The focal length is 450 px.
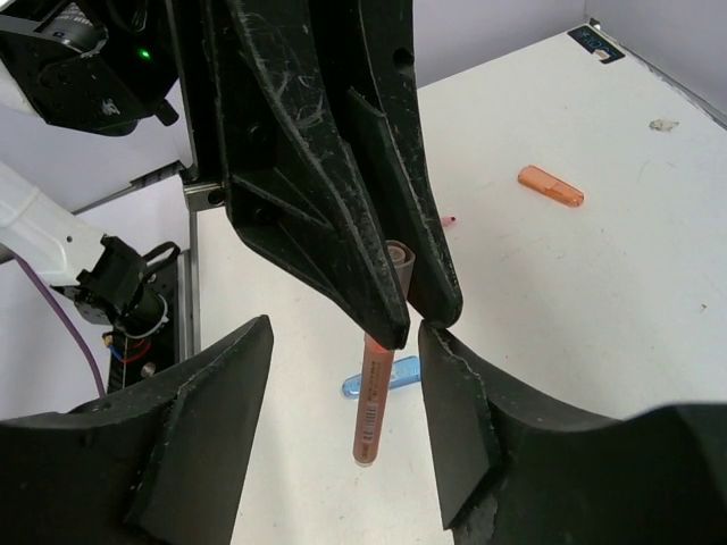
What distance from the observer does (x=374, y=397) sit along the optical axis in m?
0.164

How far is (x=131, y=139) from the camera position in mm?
731

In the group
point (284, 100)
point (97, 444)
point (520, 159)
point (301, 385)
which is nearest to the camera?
point (97, 444)

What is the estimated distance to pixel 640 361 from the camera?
16.39 inches

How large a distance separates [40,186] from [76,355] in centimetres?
33.5

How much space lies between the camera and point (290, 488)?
0.433m

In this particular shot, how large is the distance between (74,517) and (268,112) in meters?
0.118

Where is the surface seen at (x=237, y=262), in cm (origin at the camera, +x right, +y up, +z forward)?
(-17.6, 2.3, 62.0)

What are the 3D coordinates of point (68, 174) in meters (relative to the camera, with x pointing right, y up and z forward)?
(-0.500, 0.177, 0.745)

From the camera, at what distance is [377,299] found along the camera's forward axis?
121 millimetres

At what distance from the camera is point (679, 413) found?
0.035m

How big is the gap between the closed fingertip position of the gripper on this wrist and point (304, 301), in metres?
0.409

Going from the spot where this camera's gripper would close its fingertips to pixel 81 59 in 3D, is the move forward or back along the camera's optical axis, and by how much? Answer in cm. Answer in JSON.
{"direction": "forward", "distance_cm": 5.3}

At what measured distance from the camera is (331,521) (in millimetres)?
407

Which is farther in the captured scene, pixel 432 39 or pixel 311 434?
pixel 432 39

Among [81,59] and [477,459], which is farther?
[81,59]

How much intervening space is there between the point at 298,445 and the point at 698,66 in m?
0.691

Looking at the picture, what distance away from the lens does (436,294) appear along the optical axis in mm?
129

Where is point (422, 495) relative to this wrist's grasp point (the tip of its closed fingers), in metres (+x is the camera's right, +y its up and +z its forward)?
(0.059, -0.180, 0.251)

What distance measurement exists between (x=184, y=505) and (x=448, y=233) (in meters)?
0.506

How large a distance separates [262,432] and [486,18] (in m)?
0.708

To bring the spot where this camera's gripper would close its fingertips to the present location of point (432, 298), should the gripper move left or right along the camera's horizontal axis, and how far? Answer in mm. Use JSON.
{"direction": "right", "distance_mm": 26}

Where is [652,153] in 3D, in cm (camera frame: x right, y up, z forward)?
(35.7, 15.5, 54.4)

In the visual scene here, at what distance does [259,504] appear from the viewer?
0.432 m

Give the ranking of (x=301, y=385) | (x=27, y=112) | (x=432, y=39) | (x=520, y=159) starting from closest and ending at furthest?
1. (x=27, y=112)
2. (x=301, y=385)
3. (x=520, y=159)
4. (x=432, y=39)

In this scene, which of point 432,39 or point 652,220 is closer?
point 652,220

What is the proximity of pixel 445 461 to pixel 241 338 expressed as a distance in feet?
0.201
